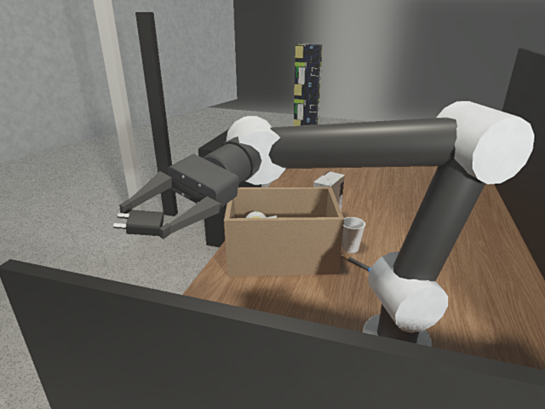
So how far away from us is the charger located at (x=141, y=222) in this picture? Round it.
Answer:
55 centimetres
Does the gap between the lens and the cup located at (x=352, y=234) exceed 70 centimetres?
Answer:
Yes
In this image, is the point at (x=202, y=250) over 100 centimetres away from the camera?
Answer:
Yes
Work out how far the point at (x=88, y=394) is from the camera's viewpoint. Round it.
Answer:
57 centimetres
Checking: how far is the point at (x=319, y=211) from my camera right now? Round it.
Answer:
116 centimetres
What distance is the point at (x=378, y=169) from the camera at? Round it.
Answer:
173 centimetres
the camera and the point at (x=503, y=203) less than 200 centimetres apart?
Answer:
Yes
